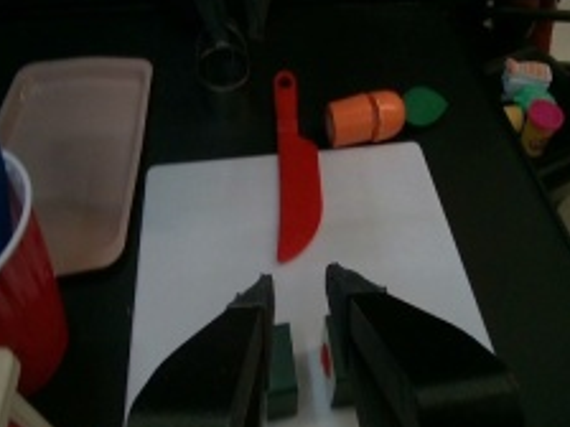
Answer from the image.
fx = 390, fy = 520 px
camera depth of the orange toy at (360,118) (centimeters):
37.2
length of the orange toy at (360,118) (centimeters):
7.9
